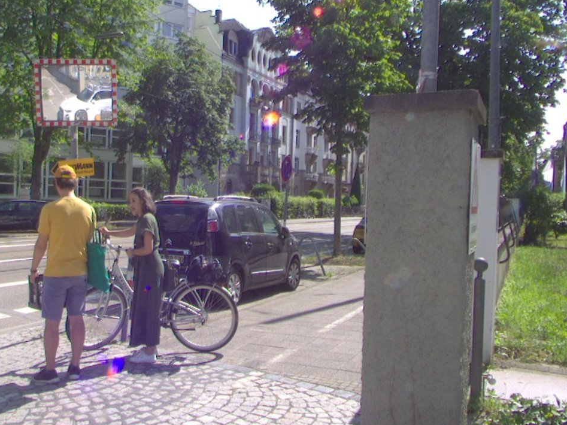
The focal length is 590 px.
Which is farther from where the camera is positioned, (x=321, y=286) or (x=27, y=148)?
(x=27, y=148)

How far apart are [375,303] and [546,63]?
2106 centimetres

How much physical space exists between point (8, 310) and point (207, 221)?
10.1ft

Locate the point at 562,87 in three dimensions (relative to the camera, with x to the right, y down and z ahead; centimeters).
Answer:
(1221, -539, 2850)

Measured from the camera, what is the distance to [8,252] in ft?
49.1

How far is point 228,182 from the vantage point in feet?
198

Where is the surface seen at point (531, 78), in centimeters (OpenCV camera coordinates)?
(1028, -546, 2679)

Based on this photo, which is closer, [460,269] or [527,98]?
[460,269]

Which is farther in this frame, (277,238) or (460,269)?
(277,238)

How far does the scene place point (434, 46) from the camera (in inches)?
120

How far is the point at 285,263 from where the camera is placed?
1092cm

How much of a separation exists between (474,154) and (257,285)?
7.11 meters

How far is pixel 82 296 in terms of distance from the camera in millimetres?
4819

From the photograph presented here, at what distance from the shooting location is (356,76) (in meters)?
16.0

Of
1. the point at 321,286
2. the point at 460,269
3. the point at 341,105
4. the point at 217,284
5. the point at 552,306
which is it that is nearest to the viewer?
the point at 460,269

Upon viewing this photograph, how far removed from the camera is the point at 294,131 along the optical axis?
252 ft

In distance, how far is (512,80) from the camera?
28.0m

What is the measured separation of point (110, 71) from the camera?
21.4ft

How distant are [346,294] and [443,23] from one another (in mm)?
7845

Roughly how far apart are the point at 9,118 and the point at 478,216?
2855cm

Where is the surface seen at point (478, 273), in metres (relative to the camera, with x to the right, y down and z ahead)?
(0.89, 0.27, 2.93)

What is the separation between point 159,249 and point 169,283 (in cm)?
33

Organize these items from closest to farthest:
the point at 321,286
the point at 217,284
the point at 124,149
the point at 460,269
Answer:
the point at 460,269 < the point at 217,284 < the point at 321,286 < the point at 124,149
